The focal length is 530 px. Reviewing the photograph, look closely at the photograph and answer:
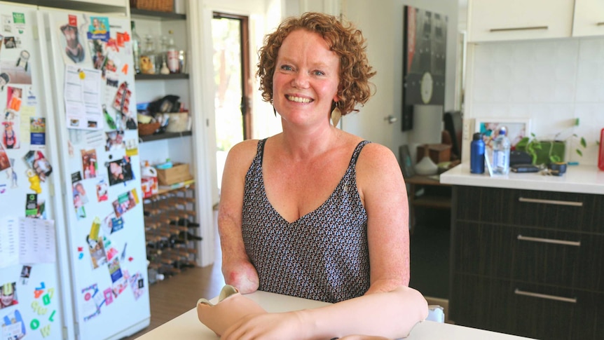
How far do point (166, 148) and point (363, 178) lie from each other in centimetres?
281

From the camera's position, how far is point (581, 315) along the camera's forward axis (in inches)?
92.2

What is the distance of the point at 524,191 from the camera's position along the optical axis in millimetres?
2357

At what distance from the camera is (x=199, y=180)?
375 centimetres

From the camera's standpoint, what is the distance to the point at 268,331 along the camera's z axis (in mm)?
842

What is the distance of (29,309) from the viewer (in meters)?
2.25

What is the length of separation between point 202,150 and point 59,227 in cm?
151

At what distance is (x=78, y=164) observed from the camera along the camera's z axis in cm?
243

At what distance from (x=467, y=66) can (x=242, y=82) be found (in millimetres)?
3332

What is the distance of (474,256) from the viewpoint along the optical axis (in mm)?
2518

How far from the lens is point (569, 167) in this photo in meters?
2.63

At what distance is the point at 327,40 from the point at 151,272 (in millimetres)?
2738

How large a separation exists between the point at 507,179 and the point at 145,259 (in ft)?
6.22

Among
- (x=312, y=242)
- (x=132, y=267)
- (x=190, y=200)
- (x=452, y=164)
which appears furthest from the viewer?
(x=452, y=164)

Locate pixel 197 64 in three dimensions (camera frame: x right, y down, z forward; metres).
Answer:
(-0.73, -0.73, 3.66)

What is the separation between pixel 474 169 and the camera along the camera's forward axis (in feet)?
8.25

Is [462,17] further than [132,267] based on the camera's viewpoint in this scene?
Yes

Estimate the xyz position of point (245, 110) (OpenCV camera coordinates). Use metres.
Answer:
(-0.63, -0.66, 5.86)

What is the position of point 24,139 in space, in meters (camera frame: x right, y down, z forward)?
(-1.16, -0.13, 2.20)

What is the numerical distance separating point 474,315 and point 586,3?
1533 mm

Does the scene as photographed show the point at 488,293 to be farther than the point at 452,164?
No

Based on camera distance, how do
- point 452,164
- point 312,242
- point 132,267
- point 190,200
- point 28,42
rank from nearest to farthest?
point 312,242
point 28,42
point 132,267
point 190,200
point 452,164

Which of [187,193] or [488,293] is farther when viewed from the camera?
[187,193]
